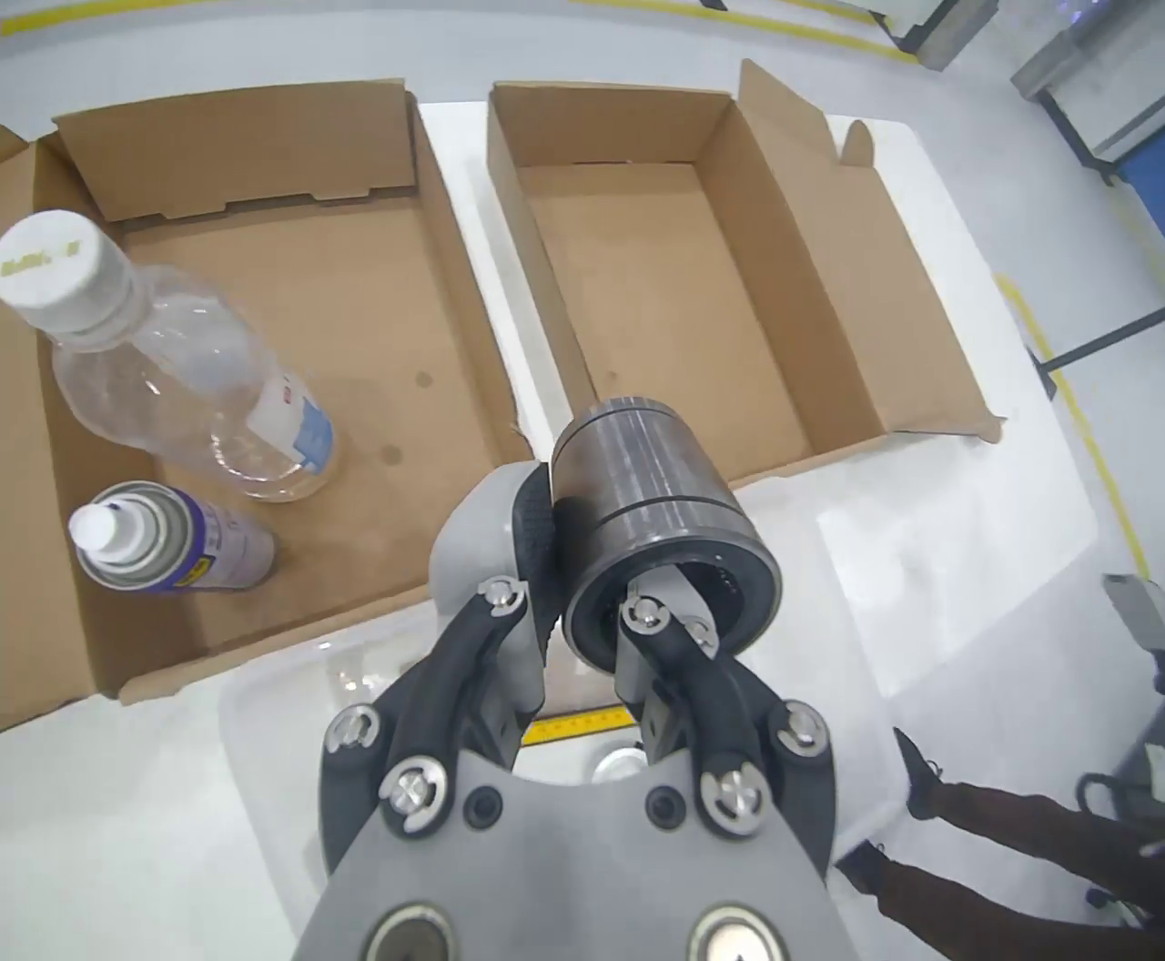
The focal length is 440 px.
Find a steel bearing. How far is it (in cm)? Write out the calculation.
Position in the image: (652, 482)
Edge pixels: (554, 544), (745, 515)
Size in pixels = √((745 - 554)² + (544 - 515)²) = 193 px
True size ≈ 5.0 cm
Distance = focal length × true size / size in pixels = 440 × 5.0 / 193 = 11.4 cm
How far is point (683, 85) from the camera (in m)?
1.623
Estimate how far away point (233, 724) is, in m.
0.159
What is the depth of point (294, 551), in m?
0.258
